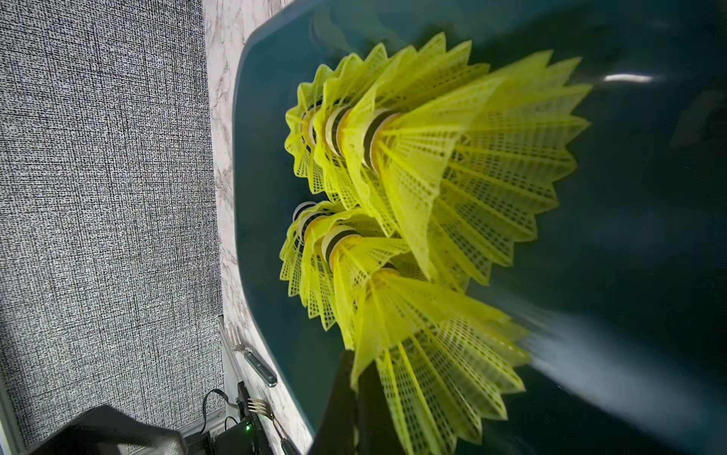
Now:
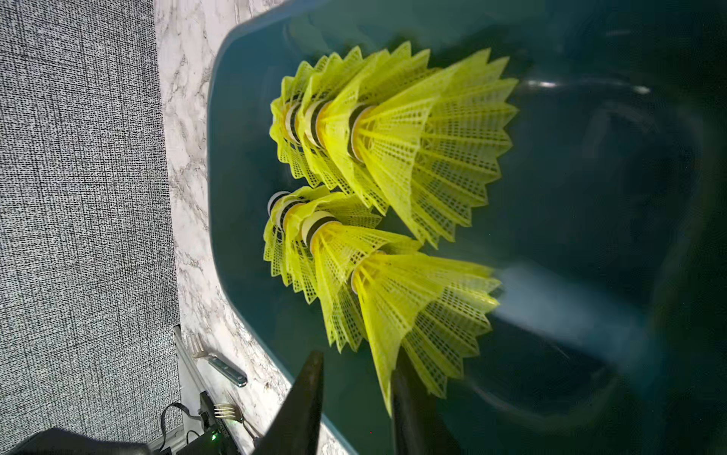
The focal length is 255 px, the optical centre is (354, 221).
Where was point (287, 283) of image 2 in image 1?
[305, 304]
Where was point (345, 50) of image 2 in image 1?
[368, 49]
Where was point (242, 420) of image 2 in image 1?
[272, 417]
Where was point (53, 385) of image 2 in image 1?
[121, 359]
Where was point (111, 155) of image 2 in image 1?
[167, 157]
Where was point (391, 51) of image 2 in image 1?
[419, 48]
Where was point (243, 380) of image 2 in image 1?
[273, 380]
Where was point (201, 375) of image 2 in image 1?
[239, 366]
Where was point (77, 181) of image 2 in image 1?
[140, 182]
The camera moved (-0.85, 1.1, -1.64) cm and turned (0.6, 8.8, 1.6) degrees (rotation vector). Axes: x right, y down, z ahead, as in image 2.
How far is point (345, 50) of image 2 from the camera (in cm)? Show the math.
Match in image 1: (368, 49)
Lens distortion: small, but non-square pixels can throw off triangulation
Depth ≈ 11.7 cm
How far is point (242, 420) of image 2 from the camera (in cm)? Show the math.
Match in image 1: (272, 417)
Lens distortion: small, but non-square pixels can throw off triangulation
Depth ≈ 37.9 cm
